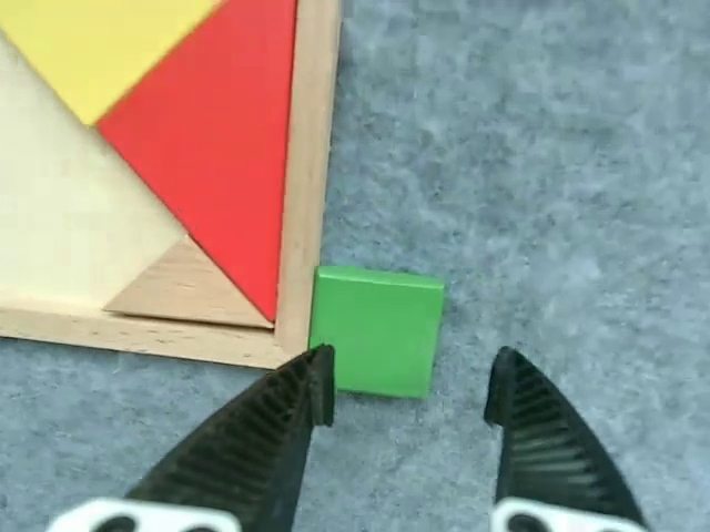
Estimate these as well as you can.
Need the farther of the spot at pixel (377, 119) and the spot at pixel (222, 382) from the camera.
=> The spot at pixel (222, 382)
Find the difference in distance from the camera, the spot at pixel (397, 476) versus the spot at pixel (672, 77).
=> 33 mm
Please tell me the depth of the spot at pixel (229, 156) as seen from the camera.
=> 126 mm
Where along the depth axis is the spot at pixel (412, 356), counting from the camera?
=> 137 mm
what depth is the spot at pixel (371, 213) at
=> 137 mm
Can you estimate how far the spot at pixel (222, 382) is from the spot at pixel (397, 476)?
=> 62 mm
